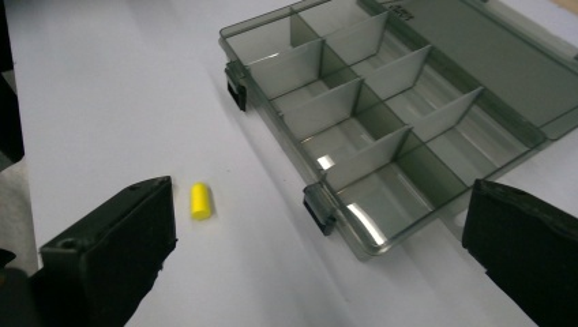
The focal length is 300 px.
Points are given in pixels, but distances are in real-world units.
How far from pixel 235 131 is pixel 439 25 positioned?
22.3 cm

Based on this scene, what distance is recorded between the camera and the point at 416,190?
0.200 meters

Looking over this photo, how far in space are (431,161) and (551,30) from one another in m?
0.239

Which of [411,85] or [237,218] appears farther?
[411,85]

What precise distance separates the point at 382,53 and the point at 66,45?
30.7 cm

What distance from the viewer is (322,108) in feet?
0.670

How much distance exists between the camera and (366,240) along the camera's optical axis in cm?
14.8

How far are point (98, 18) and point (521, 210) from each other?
1.285 feet

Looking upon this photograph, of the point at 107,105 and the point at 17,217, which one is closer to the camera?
the point at 107,105

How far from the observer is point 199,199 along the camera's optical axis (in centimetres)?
19.2

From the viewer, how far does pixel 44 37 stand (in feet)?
0.982

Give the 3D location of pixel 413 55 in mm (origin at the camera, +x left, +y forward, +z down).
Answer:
(-90, 213, -78)

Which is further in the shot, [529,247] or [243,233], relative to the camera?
[243,233]

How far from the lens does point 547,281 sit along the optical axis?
0.209 feet

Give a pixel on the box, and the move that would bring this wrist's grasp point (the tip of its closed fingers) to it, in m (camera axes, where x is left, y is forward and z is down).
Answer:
(286, 67), offset (0.010, 0.112, -0.079)

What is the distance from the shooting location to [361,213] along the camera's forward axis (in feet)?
0.637

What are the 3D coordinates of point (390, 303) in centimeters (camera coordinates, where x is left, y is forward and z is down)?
(-5.8, 16.8, 8.0)

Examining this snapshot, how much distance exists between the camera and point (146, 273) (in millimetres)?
73
